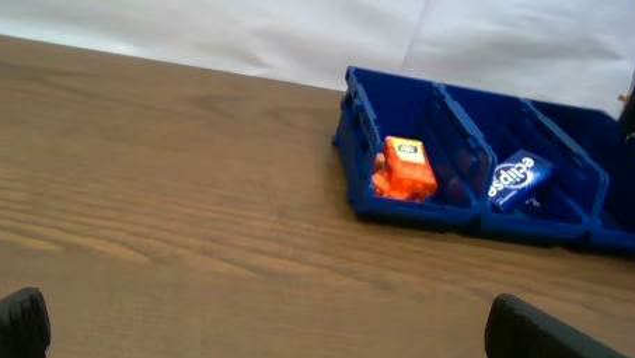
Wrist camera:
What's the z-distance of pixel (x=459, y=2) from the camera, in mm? ~576 mm
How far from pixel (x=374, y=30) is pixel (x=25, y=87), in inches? ~16.5 in
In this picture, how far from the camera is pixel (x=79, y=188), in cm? ~34.9 cm
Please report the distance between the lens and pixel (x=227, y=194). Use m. ~0.391 m
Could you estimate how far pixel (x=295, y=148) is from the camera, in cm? ~48.2 cm
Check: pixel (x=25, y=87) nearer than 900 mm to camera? yes
